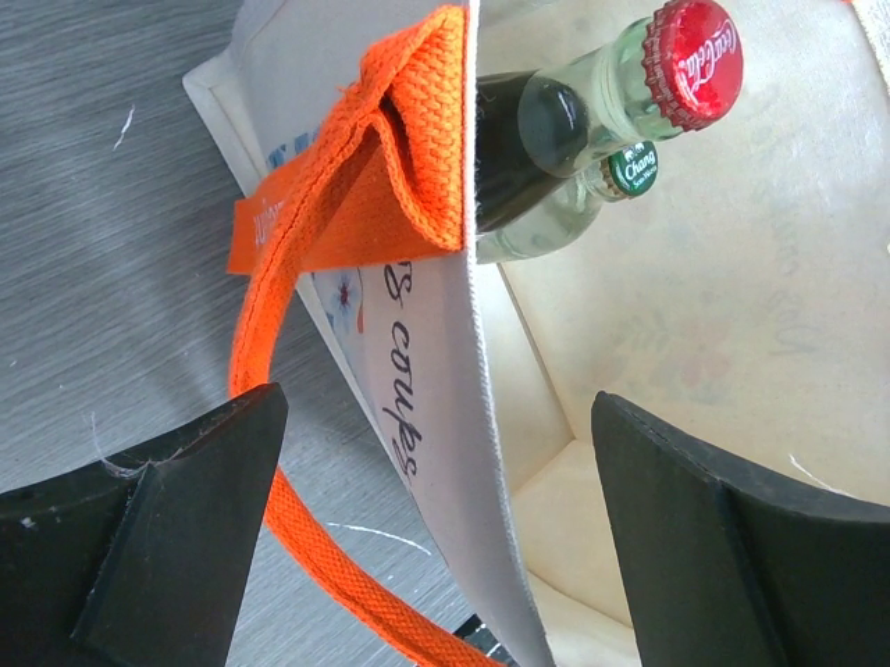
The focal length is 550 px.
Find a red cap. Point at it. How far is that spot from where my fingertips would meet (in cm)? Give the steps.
Where the fingertips would meet: pixel (437, 398), depth ≈ 14.9 cm
Red cap: pixel (693, 59), depth ≈ 11.6 cm
Ahead = object depth - fingertip depth = 11.6 - 14.9 = -3.3 cm
Right of the fingertips ≈ 5.6 cm
Down from the fingertips ≈ -7.7 cm
Straight-line distance = sqrt(ahead^2 + right^2 + down^2) = sqrt((-3.3)^2 + 5.6^2 + (-7.7)^2) = 10.1 cm
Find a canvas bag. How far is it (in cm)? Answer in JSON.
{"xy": [715, 364], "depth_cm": 29.7}
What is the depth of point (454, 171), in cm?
8.7
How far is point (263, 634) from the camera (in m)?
0.32
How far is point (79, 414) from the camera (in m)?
0.27
